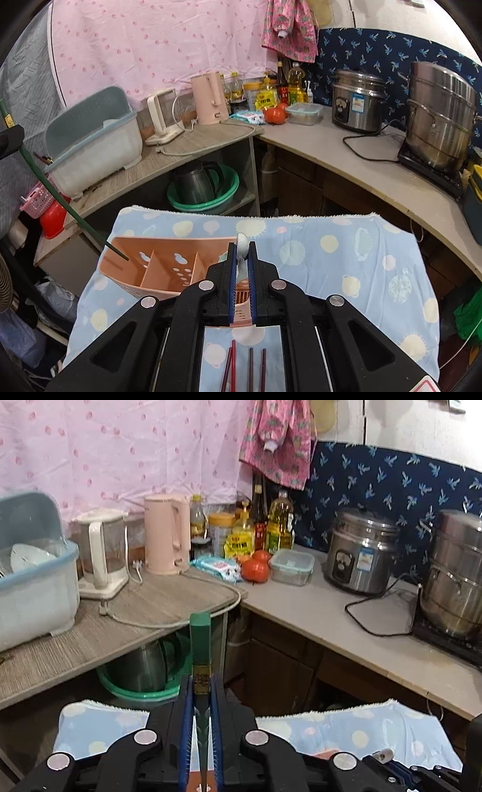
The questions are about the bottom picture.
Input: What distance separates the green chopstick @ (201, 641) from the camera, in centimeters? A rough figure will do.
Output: ~10 cm
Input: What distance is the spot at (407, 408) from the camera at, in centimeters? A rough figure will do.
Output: ~84 cm
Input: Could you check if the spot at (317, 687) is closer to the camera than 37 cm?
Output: no
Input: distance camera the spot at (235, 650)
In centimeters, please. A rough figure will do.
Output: ~104 cm
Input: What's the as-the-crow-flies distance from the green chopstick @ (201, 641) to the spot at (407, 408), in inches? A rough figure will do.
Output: ~52 in
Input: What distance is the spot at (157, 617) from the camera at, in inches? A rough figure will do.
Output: ~26 in
